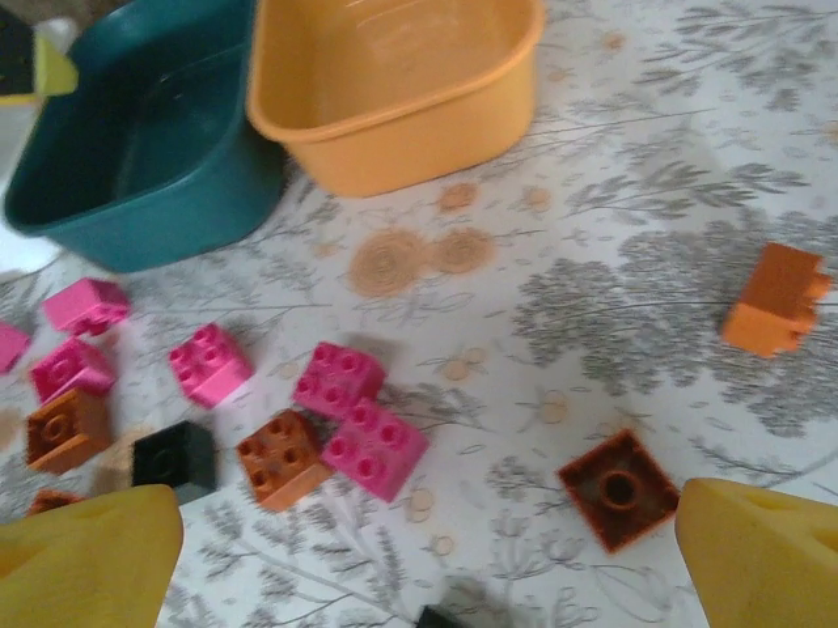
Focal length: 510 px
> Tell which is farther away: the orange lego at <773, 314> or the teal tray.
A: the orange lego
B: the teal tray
B
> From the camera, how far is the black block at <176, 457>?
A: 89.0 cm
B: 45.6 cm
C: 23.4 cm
C
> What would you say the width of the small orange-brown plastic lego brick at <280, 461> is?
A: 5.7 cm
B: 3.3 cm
B
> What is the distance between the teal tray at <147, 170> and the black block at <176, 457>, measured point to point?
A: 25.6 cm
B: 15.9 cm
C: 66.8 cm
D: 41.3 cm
A
